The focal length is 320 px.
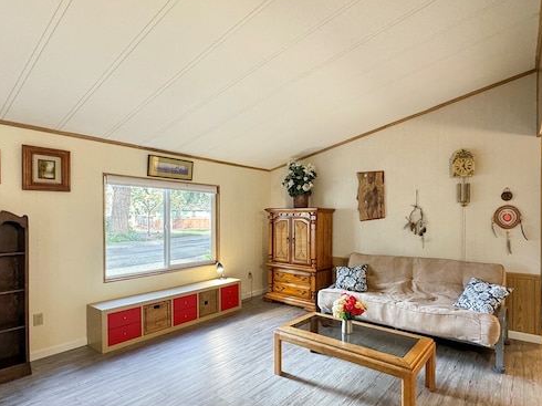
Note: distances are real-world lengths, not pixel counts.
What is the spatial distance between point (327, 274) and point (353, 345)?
241cm

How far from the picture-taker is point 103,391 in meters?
2.55

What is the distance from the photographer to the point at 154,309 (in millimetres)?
3673

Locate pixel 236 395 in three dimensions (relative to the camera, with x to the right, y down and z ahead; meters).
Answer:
(-0.26, 1.49, 2.40)

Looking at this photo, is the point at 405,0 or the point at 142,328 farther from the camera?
the point at 142,328

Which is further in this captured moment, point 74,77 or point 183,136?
point 183,136

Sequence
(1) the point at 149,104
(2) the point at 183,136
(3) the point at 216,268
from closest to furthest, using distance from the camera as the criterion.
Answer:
1. (1) the point at 149,104
2. (2) the point at 183,136
3. (3) the point at 216,268

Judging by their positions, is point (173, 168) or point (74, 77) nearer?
point (74, 77)

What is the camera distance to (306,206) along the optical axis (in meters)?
4.92

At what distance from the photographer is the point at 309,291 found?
4551 mm

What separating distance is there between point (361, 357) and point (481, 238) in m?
2.41

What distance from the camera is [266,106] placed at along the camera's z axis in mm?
3411

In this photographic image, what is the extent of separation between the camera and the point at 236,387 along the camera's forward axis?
2507 mm

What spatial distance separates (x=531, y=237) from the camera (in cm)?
326

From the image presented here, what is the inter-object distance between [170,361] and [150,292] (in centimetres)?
117

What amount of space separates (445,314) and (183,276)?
326 centimetres

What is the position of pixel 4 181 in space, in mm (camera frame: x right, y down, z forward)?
(-2385, -179, 3097)

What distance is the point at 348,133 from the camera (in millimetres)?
4505

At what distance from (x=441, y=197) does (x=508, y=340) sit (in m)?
1.78

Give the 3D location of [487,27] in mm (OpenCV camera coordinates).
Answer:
(1711, -1384, 2440)

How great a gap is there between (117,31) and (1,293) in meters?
2.33

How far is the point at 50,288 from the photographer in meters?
3.28

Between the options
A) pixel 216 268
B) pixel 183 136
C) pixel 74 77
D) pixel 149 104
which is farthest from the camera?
pixel 216 268
